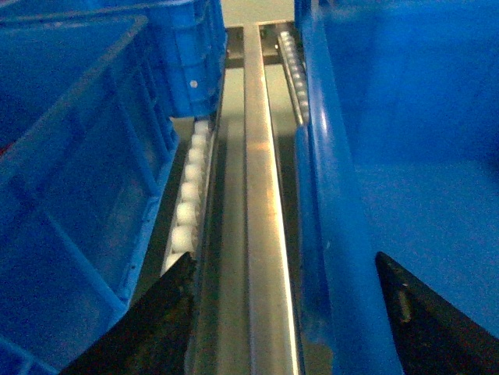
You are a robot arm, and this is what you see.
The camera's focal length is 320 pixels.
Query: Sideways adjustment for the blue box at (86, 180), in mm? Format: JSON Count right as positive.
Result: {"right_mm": -133}
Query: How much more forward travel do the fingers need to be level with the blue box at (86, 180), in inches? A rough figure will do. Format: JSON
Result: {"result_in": 5}
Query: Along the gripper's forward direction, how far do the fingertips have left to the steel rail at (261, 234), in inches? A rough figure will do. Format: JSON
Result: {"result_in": 7}
